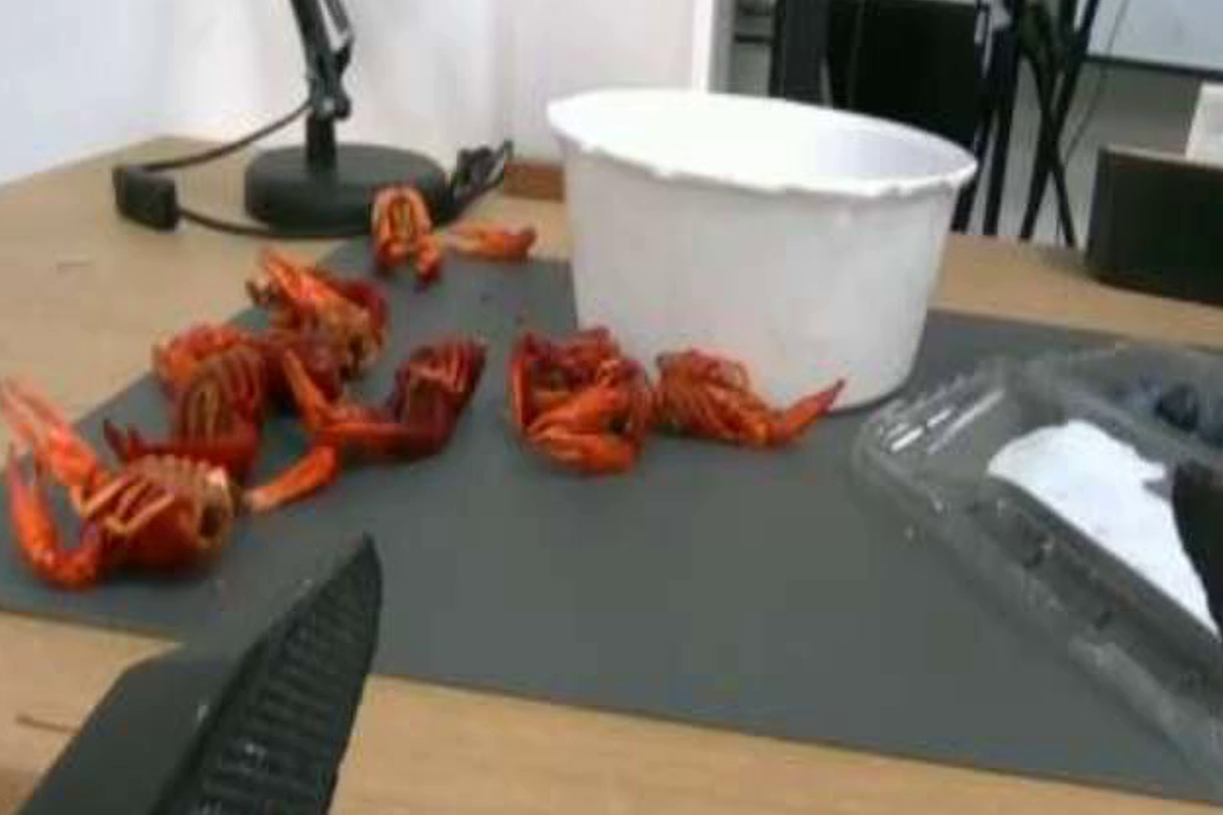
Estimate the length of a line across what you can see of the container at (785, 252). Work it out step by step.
Real size ~ 18.2 cm
Edge pixels: (568, 207), (933, 283)
Apparent size = sqrt((933 - 568)**2 + (283 - 207)**2) = 373 px
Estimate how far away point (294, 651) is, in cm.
9.7
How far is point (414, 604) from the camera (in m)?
0.31
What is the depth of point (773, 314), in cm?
43.4
